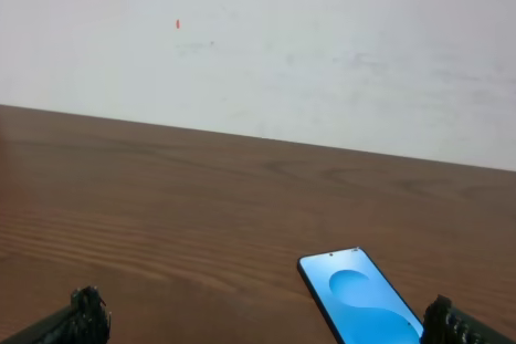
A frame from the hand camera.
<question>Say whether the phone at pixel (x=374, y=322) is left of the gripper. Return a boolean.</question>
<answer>False</answer>
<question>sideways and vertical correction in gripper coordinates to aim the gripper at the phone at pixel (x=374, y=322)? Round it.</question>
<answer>Right by 4 in; down by 6 in</answer>
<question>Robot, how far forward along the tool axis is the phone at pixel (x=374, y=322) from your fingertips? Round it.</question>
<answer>6 in</answer>
